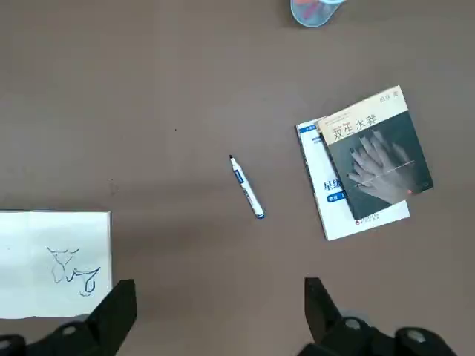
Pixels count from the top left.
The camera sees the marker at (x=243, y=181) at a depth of 55.3 centimeters.
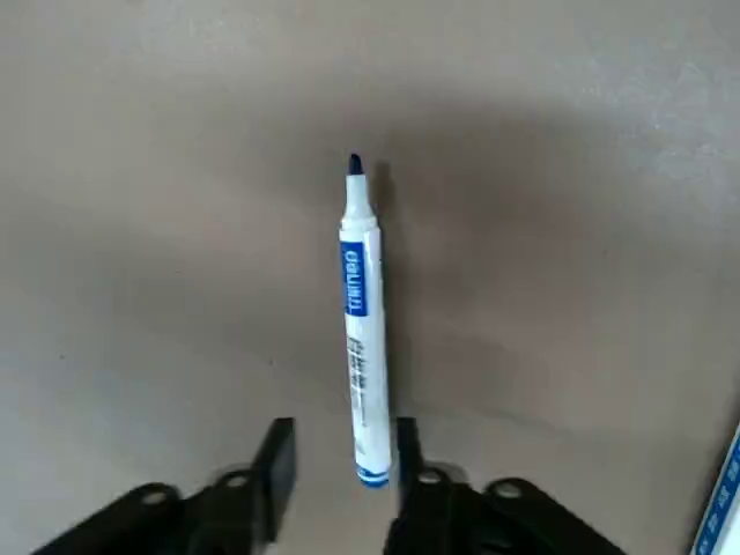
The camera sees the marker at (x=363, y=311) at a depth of 16.5 centimeters.
